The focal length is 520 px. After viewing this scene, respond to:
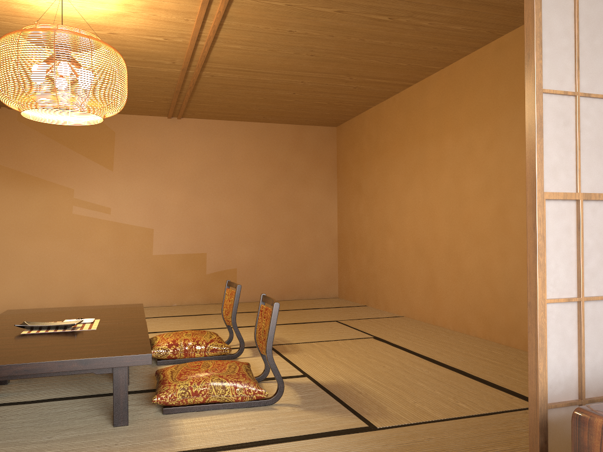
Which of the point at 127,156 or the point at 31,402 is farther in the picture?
the point at 127,156

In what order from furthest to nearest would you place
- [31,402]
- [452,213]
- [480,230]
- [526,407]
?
[452,213] > [480,230] > [31,402] > [526,407]

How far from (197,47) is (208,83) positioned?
1.02 metres

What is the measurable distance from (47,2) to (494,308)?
4059 mm

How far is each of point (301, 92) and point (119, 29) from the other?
2.29 meters

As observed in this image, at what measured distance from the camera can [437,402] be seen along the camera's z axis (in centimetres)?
278

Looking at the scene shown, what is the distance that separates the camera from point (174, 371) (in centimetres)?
288

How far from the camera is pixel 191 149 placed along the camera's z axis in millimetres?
6998

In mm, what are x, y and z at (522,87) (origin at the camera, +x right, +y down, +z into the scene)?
(1696, -1147, 4016)

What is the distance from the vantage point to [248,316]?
19.3 feet

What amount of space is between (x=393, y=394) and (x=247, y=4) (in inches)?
107

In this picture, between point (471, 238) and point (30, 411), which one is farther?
point (471, 238)

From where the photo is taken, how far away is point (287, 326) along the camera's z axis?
17.1ft

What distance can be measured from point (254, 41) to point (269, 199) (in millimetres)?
3235

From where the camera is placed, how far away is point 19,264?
6353 millimetres

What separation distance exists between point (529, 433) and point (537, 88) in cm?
96

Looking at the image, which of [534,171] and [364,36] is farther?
[364,36]

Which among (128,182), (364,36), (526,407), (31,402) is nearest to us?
(526,407)

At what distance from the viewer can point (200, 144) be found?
7.03m

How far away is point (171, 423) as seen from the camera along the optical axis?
251 centimetres

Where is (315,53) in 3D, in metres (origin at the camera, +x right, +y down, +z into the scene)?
(0.13, -1.60, 4.57)

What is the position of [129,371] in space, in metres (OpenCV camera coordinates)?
(-1.15, 0.91, 3.49)

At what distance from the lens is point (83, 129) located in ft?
21.6
